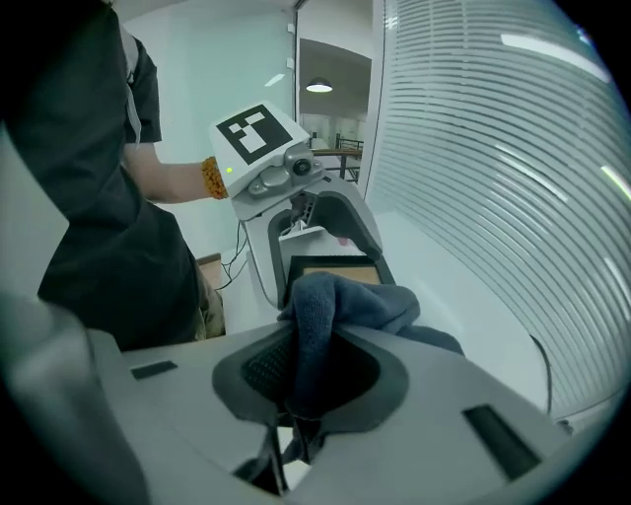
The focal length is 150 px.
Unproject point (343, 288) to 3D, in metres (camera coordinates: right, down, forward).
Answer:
(0.020, 0.029, 0.104)

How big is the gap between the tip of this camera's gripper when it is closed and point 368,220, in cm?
11.6

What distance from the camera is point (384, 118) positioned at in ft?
1.26

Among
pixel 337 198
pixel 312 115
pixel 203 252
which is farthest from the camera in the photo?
pixel 312 115

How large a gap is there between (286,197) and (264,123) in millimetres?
76

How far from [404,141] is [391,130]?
65 millimetres

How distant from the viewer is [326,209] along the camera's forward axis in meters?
0.17

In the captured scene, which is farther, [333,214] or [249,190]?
[333,214]

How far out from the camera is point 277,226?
5.58 inches

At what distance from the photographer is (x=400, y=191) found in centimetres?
45.5

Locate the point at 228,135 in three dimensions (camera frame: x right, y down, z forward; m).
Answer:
(-0.078, -0.101, 0.102)

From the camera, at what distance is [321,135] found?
5.58 m

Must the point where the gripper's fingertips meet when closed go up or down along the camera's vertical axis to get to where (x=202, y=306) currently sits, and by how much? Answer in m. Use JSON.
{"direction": "down", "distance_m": 0.079}

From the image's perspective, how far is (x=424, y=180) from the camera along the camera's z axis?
36.5 centimetres

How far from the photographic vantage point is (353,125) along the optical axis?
5609 millimetres

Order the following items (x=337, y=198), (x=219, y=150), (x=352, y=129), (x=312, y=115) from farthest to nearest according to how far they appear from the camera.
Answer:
(x=352, y=129) → (x=312, y=115) → (x=337, y=198) → (x=219, y=150)

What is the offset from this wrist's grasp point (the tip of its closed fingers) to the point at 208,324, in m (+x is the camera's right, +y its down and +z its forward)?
(-0.266, 0.139, 0.199)

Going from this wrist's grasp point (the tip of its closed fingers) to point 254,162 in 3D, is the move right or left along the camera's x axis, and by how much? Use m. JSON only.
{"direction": "left", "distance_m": 0.045}

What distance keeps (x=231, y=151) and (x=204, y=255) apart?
5.977 ft

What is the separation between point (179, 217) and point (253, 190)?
1626mm

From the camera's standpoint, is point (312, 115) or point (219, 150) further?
point (312, 115)

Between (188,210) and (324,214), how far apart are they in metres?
1.57

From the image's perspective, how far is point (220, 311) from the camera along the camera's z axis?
34.9cm

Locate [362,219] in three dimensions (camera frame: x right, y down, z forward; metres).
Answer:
(0.050, -0.031, 0.153)

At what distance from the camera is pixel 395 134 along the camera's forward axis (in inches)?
15.05

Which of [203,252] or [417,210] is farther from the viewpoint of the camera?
[203,252]

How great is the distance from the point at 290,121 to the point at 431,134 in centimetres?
43.0
